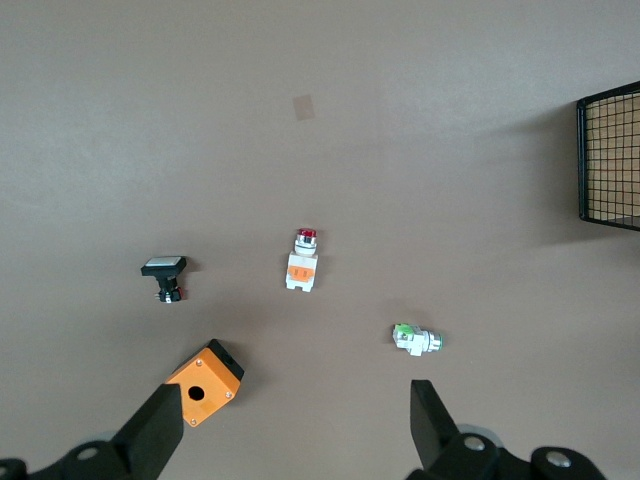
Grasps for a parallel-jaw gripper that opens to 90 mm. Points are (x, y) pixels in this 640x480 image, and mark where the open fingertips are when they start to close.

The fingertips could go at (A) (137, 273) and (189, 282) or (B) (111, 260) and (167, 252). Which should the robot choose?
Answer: A

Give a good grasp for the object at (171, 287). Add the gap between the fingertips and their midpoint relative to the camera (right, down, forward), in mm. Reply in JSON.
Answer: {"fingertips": [[164, 250], [170, 307]], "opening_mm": 82, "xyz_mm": [-215, 48, 533]}

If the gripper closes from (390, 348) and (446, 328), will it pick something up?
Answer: Yes

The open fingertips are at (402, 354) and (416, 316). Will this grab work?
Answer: Yes

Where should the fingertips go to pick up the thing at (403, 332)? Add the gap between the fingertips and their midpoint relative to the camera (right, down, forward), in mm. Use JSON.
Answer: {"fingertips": [[388, 331], [444, 335]], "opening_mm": 79, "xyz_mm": [131, 125, 544]}

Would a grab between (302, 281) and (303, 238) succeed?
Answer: No

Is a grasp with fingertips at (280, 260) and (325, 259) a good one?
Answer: Yes

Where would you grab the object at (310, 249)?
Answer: [[282, 254], [324, 261]]

